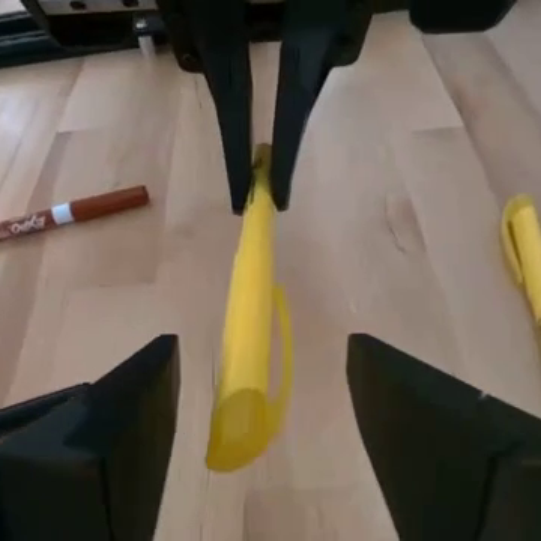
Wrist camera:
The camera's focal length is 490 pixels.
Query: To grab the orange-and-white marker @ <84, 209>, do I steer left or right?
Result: Left.
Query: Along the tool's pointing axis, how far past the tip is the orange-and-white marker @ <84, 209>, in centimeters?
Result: About 18.8 centimeters.
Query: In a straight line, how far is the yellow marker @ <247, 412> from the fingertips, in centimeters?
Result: About 1.5 centimeters.
